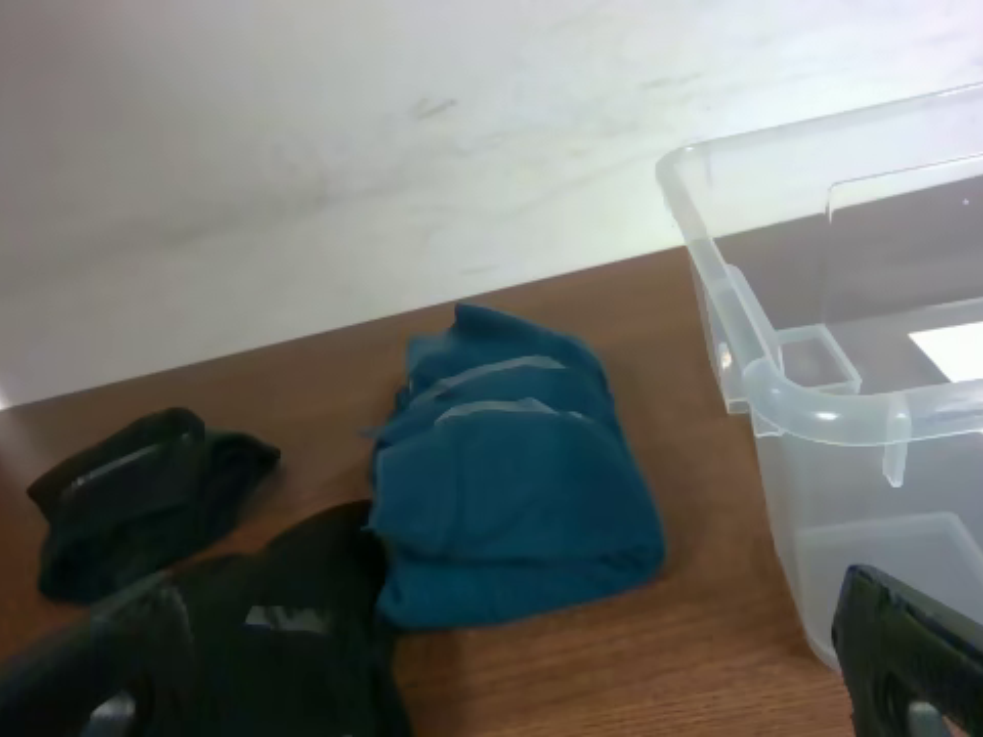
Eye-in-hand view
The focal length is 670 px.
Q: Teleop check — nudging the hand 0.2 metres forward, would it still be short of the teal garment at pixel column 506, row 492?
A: no
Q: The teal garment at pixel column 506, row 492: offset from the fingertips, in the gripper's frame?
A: 0.005 metres to the left / 0.095 metres down / 0.155 metres forward
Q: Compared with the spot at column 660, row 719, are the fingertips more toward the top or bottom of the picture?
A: top
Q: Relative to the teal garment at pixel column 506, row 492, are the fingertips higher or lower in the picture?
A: lower
